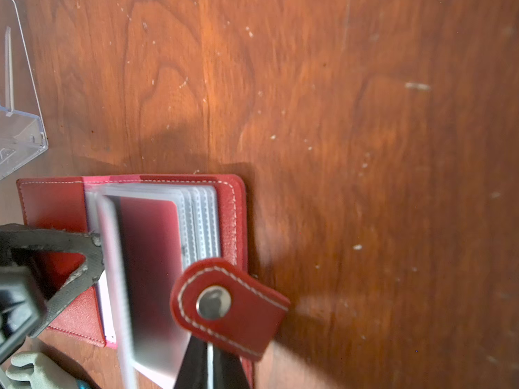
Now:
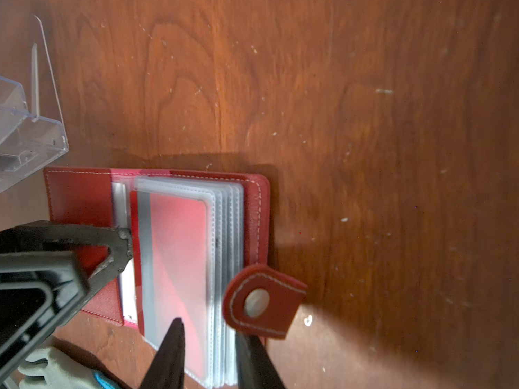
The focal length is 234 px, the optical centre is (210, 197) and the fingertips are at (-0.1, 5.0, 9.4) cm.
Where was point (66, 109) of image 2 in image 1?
[44, 102]
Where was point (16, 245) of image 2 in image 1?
out of view
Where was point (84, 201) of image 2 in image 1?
[58, 210]
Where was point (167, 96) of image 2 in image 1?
[148, 88]
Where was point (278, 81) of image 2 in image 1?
[279, 71]
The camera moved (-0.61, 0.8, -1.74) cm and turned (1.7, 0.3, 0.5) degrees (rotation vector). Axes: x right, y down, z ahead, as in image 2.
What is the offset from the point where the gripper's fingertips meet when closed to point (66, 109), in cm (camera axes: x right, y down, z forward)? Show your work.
Match in image 1: (44, 102)
Lens distortion: small
Corrected for the turn = (44, 102) rotated by (-1.7, -0.3, -0.5) degrees = (43, 111)
Shift in x = 43 - 66 = -23 px
Pixels from centre = 43 - 210 = -167 px
Depth = (focal length * move right - pixels from centre * move ahead) / shift = (234 * (-0.61) - (-167) * (-1.74)) / (-23) = (-142.74 - 290.58) / (-23) = -433.32 / (-23) = 18.8 cm
Right of the camera ≈ -11.5 cm
Down from the camera ≈ -6.7 cm
Offset = (right, down, depth) - fingertips = (-11.5, -6.7, 18.8) - (-0.1, 5.0, 9.4) = (-11.4, -11.7, 9.4) cm
Between the fingers? no
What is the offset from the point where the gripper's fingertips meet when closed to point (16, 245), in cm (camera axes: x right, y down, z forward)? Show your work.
Match in image 1: out of view, so can't triangulate
Depth ≈ 14.1 cm
Right of the camera ≈ -11.6 cm
Down from the camera ≈ 2.7 cm
Offset = (right, down, depth) - fingertips = (-11.6, 2.7, 14.1) - (-0.1, 5.0, 9.4) = (-11.5, -2.3, 4.7) cm
Between the fingers? no
